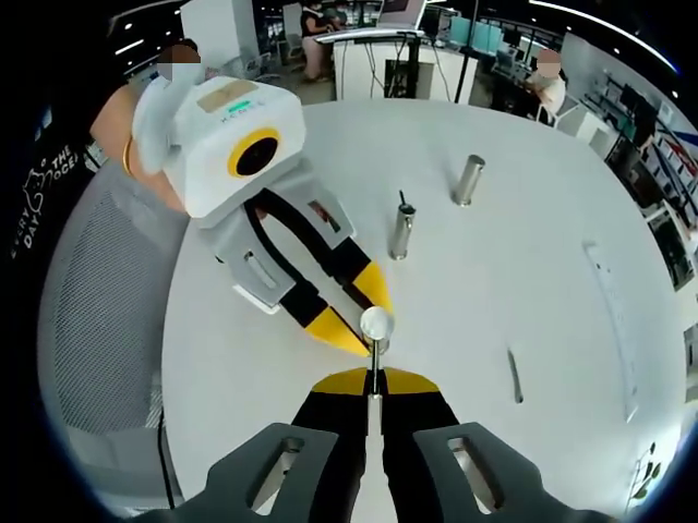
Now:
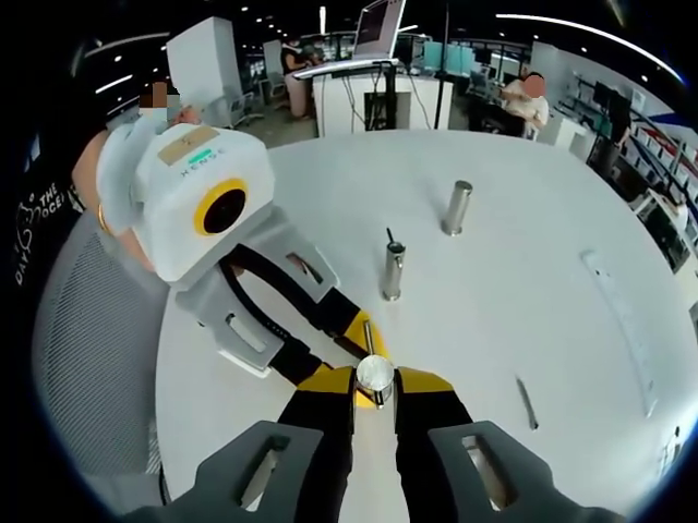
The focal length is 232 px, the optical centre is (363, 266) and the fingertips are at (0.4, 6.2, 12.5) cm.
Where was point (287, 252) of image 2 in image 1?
[309, 199]
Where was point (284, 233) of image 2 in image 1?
[308, 182]
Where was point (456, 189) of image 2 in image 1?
[469, 162]
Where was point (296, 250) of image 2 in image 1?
[318, 198]
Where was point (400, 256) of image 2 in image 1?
[410, 217]
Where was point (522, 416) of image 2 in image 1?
[509, 388]
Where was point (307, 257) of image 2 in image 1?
[327, 206]
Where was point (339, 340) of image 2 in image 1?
[348, 288]
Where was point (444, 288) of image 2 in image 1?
[448, 253]
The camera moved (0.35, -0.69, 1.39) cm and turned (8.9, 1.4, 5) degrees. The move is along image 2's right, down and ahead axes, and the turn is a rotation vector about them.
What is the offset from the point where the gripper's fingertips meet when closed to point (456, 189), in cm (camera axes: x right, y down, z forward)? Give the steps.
Match in image 1: (469, 162)
Lens distortion: too large to triangulate
Depth by eye: about 21.5 cm
Right of the camera: about 9.5 cm
Down from the camera: about -7.9 cm
From the fingertips = (right, down, depth) - fingertips = (9.5, -7.9, 21.5) - (0.4, 6.2, 12.5) = (9.1, -14.1, 9.0) cm
Would the fingertips close on that exact spot? no
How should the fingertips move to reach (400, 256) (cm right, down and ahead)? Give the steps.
Match in image 1: (410, 217)
Lens distortion: small
Without the rotation = (410, 217) rotated by (-8.9, -1.4, -5) degrees = (400, 250)
Shift in y = 250 - 256 = -6 px, too small to triangulate
Depth by eye: about 16.0 cm
Right of the camera = (x - centre x) * depth / focal length = (400 - 363) * 16.0 / 232 = 2.6 cm
Down from the camera = (y - centre y) * depth / focal length = (256 - 266) * 16.0 / 232 = -0.7 cm
From the fingertips = (right, down, depth) - fingertips = (2.6, -0.7, 16.0) - (0.4, 6.2, 12.5) = (2.2, -6.9, 3.5) cm
Would the fingertips close on that exact spot? no
